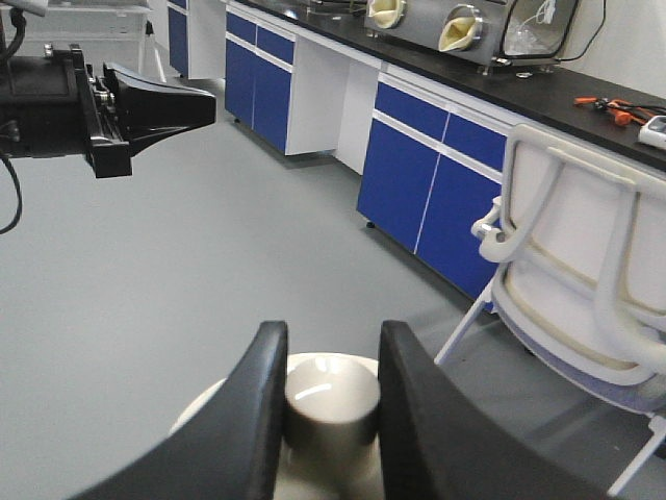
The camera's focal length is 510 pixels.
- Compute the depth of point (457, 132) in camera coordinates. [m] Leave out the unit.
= 1.70
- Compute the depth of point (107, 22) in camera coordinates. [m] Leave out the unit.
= 3.25
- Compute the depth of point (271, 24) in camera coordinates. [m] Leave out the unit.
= 2.58
